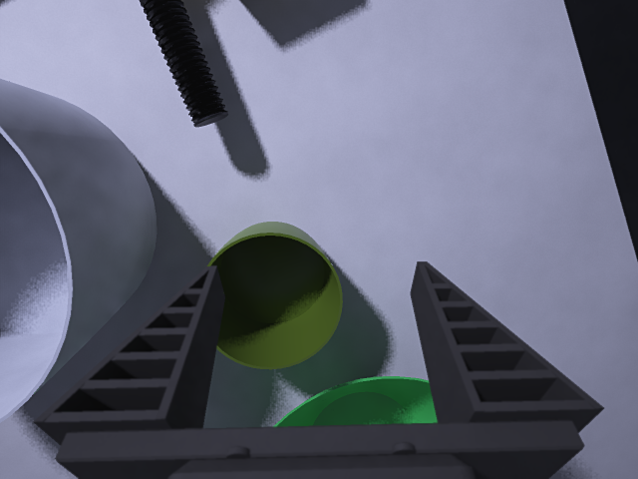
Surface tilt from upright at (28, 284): 90 deg
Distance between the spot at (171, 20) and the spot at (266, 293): 15.8cm
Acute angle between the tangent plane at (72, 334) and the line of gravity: 0 deg
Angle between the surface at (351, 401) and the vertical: 90 deg
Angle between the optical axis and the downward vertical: 14 deg
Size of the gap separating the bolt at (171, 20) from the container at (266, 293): 6.0cm
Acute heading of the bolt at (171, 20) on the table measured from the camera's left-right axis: 69 deg
